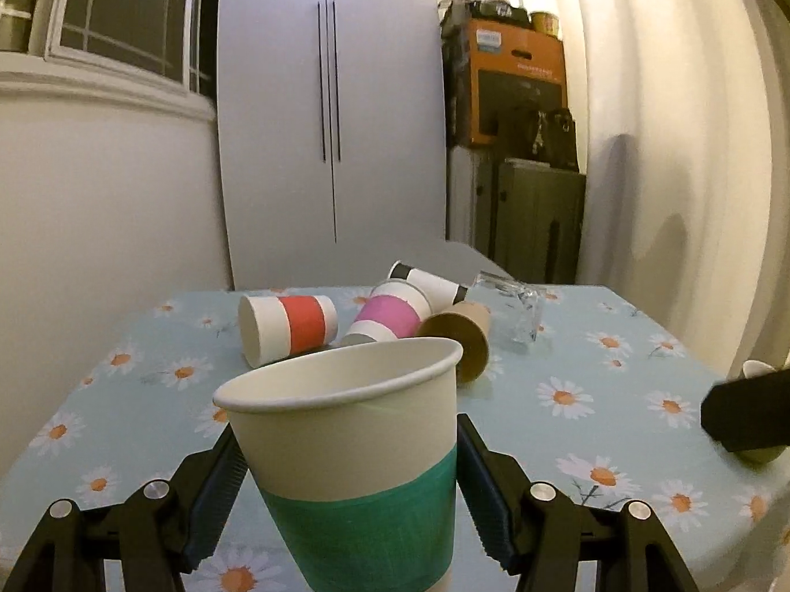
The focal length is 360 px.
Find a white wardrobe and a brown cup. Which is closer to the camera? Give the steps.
White wardrobe: at (329, 86), depth ≈ 125.4 cm
Brown cup: at (464, 323), depth ≈ 30.3 cm
Depths: 30.3 < 125.4
Answer: brown cup
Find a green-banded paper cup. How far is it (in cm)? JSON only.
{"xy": [345, 435], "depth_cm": 7.4}
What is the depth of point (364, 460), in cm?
7.5
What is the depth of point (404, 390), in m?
0.075
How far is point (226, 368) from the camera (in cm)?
35.8
